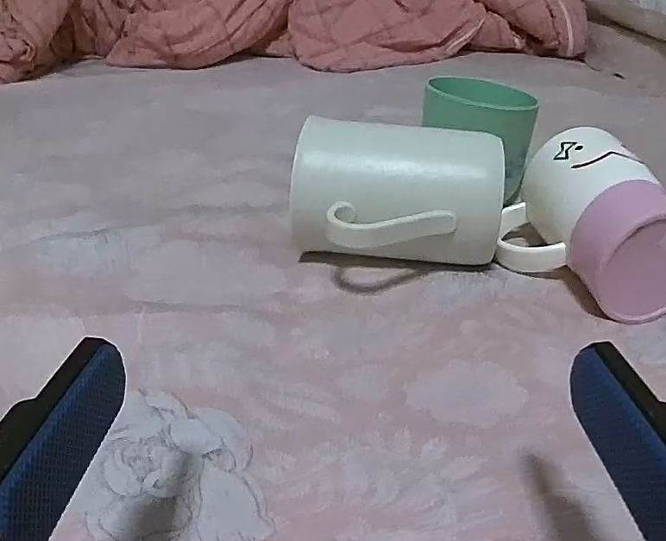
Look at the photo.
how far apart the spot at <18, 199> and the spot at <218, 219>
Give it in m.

0.172 meters.

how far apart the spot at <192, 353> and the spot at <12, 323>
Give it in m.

0.098 meters.

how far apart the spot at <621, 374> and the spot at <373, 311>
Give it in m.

0.168 meters.

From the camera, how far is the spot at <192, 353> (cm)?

21.3 centimeters.

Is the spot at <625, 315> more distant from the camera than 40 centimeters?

No.

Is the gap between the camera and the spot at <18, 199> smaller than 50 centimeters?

Yes.

